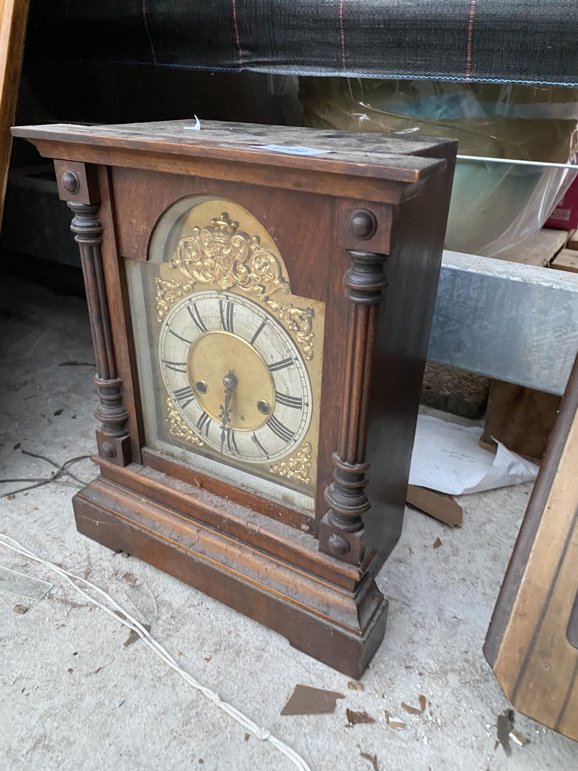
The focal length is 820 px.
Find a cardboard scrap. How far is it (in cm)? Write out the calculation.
Pixel: (311, 701)
Edges: (285, 704), (344, 697)
Size in pixels = sqrt((344 - 285)^2 + (704 - 697)^2) = 59 px
True size: about 3.9 cm
Distance = focal length * true size / size in pixels = 820 * 3.9 / 59 = 54.2 cm
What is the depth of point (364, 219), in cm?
43.8
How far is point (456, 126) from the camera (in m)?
0.715
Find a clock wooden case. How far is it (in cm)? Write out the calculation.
Pixel: (259, 356)
Edges: (232, 125), (290, 641)
Size in pixels = sqrt((290 - 232)^2 + (641 - 125)^2) = 519 px
True size: about 34.1 cm
Distance = focal length * true size / size in pixels = 820 * 34.1 / 519 = 53.9 cm
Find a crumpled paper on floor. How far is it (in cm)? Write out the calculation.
Pixel: (462, 459)
Edges: (414, 447), (534, 478)
Size in pixels = sqrt((534 - 414)^2 + (478 - 447)^2) = 124 px
True size: about 11.4 cm
Distance = focal length * true size / size in pixels = 820 * 11.4 / 124 = 75.4 cm
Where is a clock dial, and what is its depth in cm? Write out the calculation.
Pixel: (236, 376)
Edges: (183, 300), (287, 454)
Size in pixels = sqrt((287 - 183)^2 + (454 - 300)^2) = 186 px
True size: about 12.6 cm
Distance = focal length * true size / size in pixels = 820 * 12.6 / 186 = 55.5 cm
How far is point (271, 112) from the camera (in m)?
0.939
